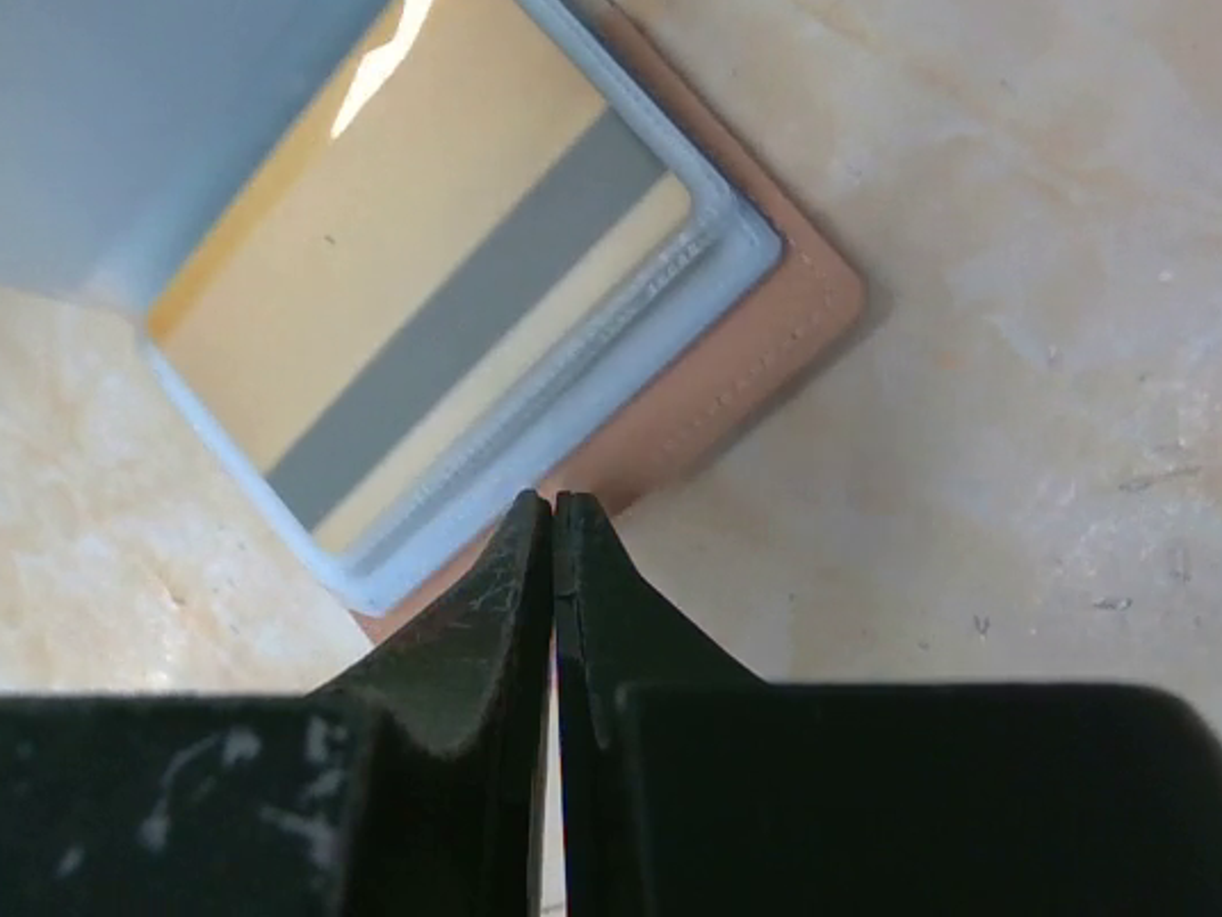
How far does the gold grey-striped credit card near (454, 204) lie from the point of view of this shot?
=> 15.3 cm
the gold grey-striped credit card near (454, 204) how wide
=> 5.5 cm
